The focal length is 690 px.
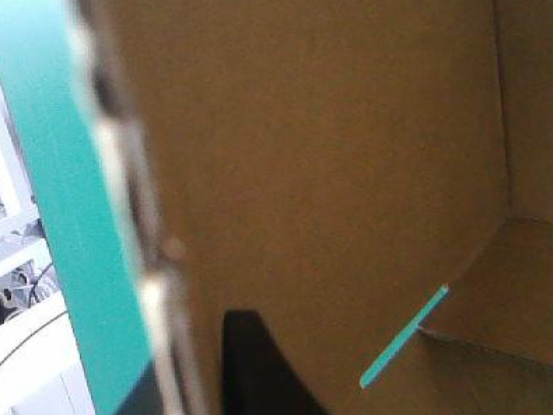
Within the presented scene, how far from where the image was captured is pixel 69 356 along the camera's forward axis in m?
1.576

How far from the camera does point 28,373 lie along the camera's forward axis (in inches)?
61.70

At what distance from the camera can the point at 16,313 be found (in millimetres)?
2066

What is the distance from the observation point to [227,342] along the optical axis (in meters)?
0.104

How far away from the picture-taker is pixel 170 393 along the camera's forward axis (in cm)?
8.9

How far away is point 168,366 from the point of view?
0.095 meters

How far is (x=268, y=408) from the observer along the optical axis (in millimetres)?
86

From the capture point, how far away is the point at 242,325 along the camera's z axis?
10.9cm

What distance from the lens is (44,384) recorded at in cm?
151.6
